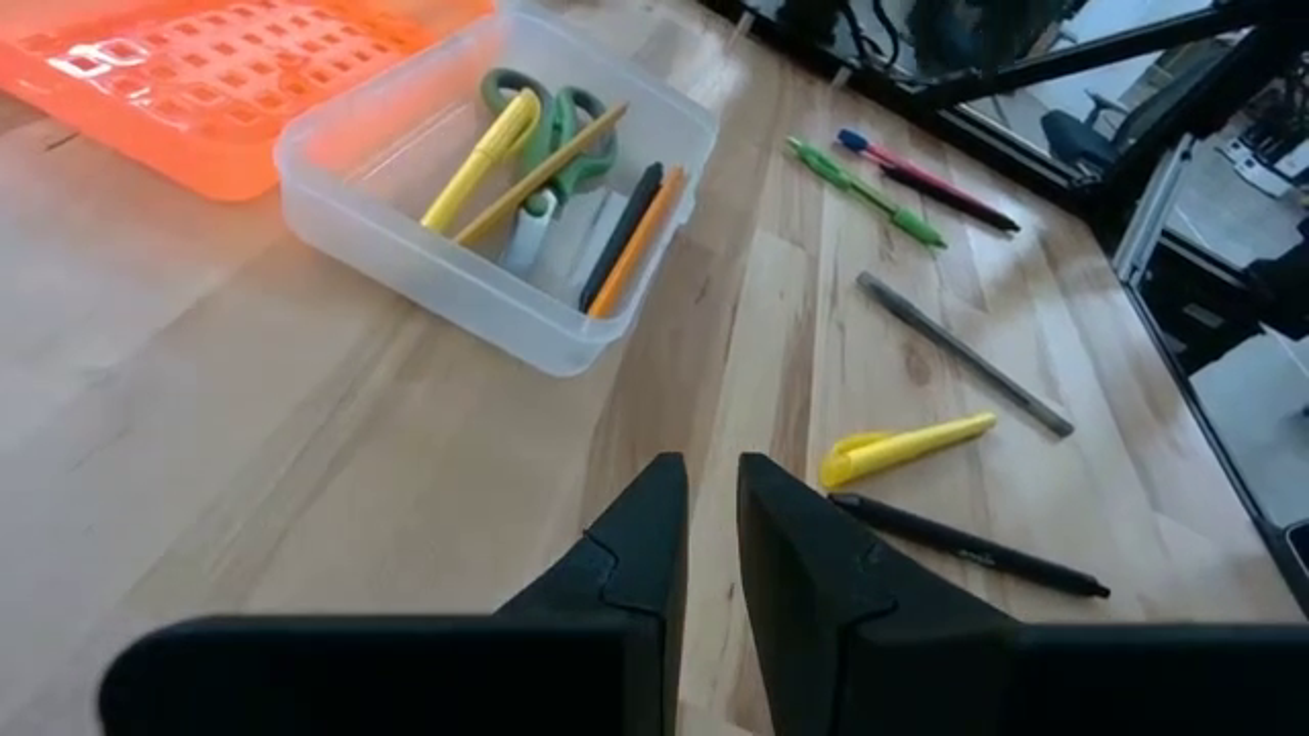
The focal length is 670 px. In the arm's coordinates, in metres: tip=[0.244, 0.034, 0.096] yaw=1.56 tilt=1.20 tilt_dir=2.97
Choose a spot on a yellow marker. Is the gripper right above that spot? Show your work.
Yellow marker: pixel (475, 166)
Going straight down, the gripper lands at: (551, 710)
Gap right in the image: about -0.067 m
Gap up in the image: about 0.203 m
Image right, in the arm's axes = (cos(yaw), sin(yaw)) = (cos(1.56), sin(1.56)) = (0.011, 1.000)
Image up, in the arm's axes = (-sin(yaw), cos(yaw)) = (-1.000, 0.011)
Move = gap right * image right + gap up * image up = -0.067 * (0.011, 1.000) + 0.203 * (-1.000, 0.011) = (-0.204, -0.065) m
Goal = tip + move = (0.244, 0.034) + (-0.204, -0.065) = (0.040, -0.031) m
Distance to move = sqrt((-0.204)^2 + (-0.065)^2) = 0.214 m
Lined up (within 0.02 m)? 0.214 >= 0.02, so no
